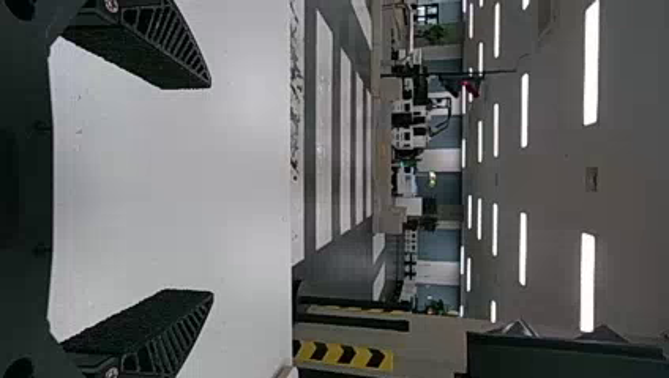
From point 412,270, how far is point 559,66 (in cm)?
870.8

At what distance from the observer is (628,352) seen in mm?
1317

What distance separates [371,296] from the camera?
6.697m

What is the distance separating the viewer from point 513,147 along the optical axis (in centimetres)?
665.0

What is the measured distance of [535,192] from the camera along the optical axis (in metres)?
5.355

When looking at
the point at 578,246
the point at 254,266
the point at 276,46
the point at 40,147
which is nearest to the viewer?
the point at 40,147

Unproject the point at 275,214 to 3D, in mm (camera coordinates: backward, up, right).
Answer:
(-552, -44, -104)

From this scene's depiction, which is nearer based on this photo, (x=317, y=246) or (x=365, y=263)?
(x=317, y=246)

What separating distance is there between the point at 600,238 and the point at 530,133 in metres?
2.725

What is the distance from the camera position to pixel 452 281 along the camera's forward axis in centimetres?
1151.8

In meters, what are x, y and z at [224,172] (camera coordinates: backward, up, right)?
(-0.412, 0.018, -0.138)

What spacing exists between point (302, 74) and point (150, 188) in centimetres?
268.8

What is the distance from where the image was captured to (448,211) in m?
11.629

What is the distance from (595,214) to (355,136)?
118.80 inches

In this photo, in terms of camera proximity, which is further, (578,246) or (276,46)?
(578,246)

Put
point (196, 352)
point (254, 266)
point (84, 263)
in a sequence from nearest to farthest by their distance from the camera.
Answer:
point (84, 263)
point (196, 352)
point (254, 266)

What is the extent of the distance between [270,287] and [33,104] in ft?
1.535

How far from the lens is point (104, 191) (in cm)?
25.8

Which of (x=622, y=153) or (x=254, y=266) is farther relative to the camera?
(x=622, y=153)

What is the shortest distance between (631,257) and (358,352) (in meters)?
2.479

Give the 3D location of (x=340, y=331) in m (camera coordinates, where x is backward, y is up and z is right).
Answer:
(-2.513, -1.062, 0.001)

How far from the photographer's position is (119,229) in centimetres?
26.9

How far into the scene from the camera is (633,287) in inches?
111.47
